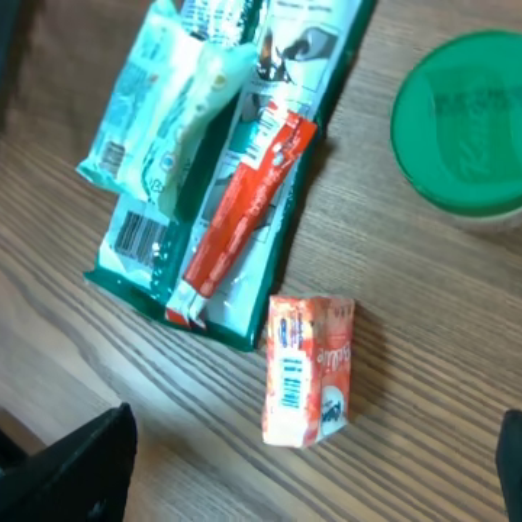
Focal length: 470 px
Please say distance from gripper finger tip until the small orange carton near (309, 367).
131 mm

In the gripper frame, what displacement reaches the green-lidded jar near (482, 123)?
59 mm to the right, 46 mm up and 102 mm forward

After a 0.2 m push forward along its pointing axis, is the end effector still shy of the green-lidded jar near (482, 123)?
No

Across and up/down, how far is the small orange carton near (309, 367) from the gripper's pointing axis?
4 mm to the left and 69 mm down

